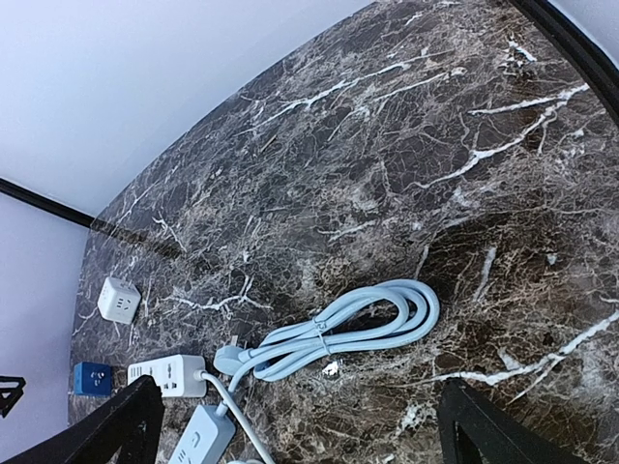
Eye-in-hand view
The point at (219,261) lies at roughly 40.2 cm from the camera.
The point at (321,126) lies at roughly 37.0 cm from the camera.
The point at (76,223) lies at roughly 88.3 cm from the camera.
The point at (112,449) lies at roughly 6.2 cm from the camera.
The point at (408,43) lies at roughly 32.9 cm from the camera.
The point at (20,130) lies at roughly 56.4 cm from the camera.
The real-world distance between the point at (321,126) and the point at (254,183) is approximately 10.9 cm.
